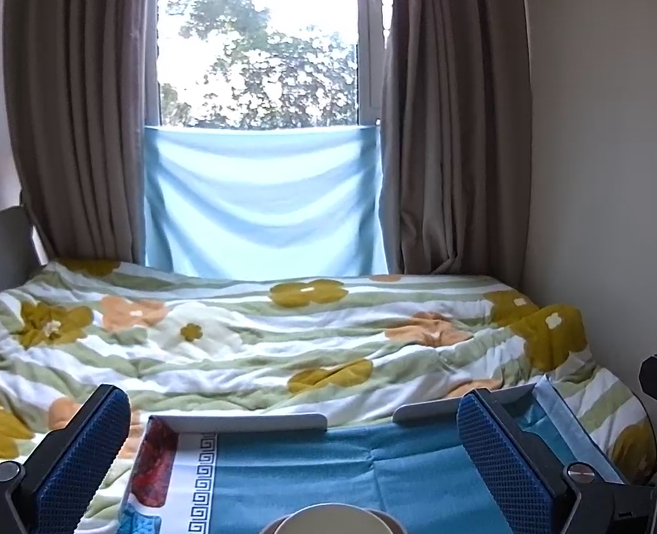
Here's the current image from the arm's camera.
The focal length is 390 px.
Operator: Of point (178, 263) and point (218, 322), which lies nearer to the camera?
Robot: point (218, 322)
Operator: Of point (464, 467) and point (105, 60), which lies nearer to the camera?
Robot: point (464, 467)
Operator: Of point (329, 114) and point (605, 174), which lies nearer to the camera?
Robot: point (605, 174)
Operator: Under 9 ft from the camera, point (268, 359)?
Robot: yes
Operator: How far would I have to move to get from point (329, 114) to point (178, 263) in a straight line? Roughly is fine.
Robot: approximately 3 ft
Operator: How distant is point (105, 60) from point (218, 322)? Roughly is fine.
Robot: approximately 4 ft
